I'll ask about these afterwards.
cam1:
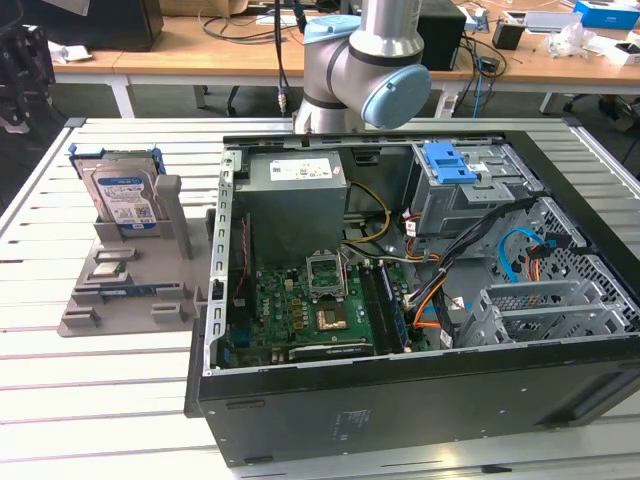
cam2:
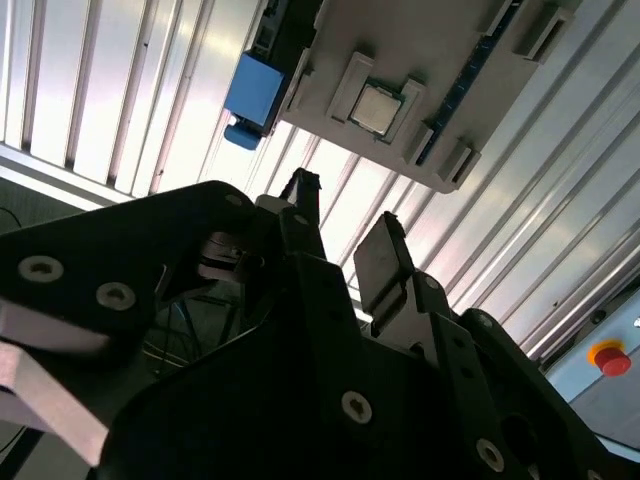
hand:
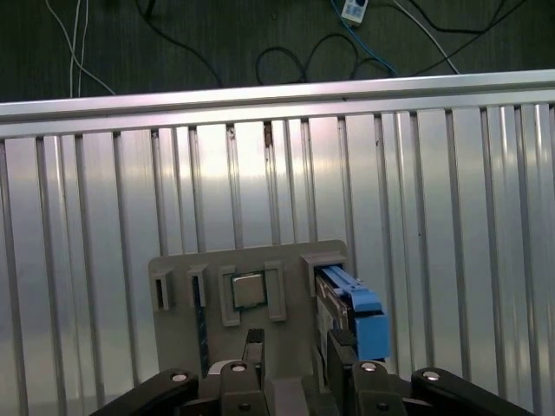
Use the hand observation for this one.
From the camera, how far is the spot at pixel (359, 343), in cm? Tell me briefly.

That's 21.0cm.

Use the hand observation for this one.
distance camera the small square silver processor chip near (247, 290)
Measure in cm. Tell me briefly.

Approximately 35.1cm.

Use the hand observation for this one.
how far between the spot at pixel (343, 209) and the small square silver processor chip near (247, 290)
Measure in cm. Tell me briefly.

Straight line: 13.3cm.

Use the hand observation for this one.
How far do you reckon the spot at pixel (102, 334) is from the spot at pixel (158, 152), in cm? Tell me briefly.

My estimate is 20.3cm.

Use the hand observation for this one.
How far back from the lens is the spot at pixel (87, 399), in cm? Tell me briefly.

36.0cm.

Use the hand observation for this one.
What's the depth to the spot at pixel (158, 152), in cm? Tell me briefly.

Around 36.8cm.

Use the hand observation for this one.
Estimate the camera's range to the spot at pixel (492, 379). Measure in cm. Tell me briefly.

Depth: 37.9cm.

